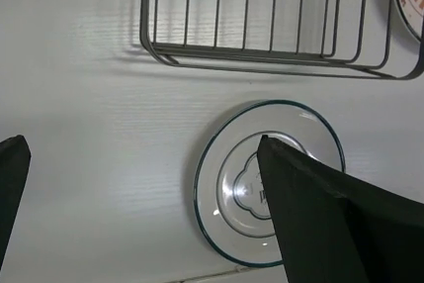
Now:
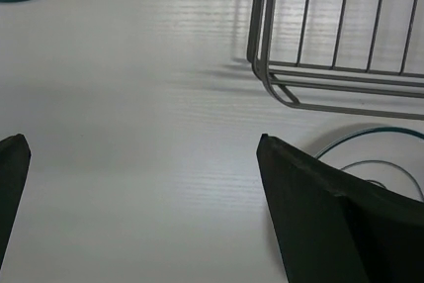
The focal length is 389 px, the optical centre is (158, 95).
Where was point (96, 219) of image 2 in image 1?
[23, 217]
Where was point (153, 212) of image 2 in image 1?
[78, 202]
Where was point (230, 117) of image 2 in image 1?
[138, 105]
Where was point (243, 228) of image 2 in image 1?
[162, 205]
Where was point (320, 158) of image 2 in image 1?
[220, 133]
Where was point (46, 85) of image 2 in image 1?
out of view
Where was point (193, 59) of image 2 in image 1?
[99, 56]
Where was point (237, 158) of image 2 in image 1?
[149, 142]
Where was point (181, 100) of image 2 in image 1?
[92, 94]
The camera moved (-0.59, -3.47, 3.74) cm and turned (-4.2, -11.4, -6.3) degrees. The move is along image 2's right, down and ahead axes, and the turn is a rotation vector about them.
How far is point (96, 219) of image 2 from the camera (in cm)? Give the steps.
In image 1: (23, 217)
Lens distortion: small
With the camera's turn undone = (23, 217) rotated by (4.2, 11.4, 6.3) degrees = (97, 171)
Parallax in y = 171 - 219 = -48 px
Pixels from centre = 171 - 95 = 76 px
Depth = (focal length * move down - pixels from centre * move ahead) / parallax = (389 * (-3.47) - 76 * 3.74) / (-48) = (-1349.83 - 284.24) / (-48) = -1634.07 / (-48) = 34.0 cm
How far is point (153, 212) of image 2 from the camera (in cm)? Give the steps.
In image 1: (78, 202)
Lens distortion: small
With the camera's turn undone = (78, 202) rotated by (4.2, 11.4, 6.3) degrees = (148, 165)
Parallax in y = 165 - 212 = -47 px
Pixels from centre = 165 - 95 = 70 px
Depth = (focal length * move down - pixels from centre * move ahead) / parallax = (389 * (-3.47) - 70 * 3.74) / (-47) = (-1349.83 - 261.8) / (-47) = -1611.63 / (-47) = 34.3 cm
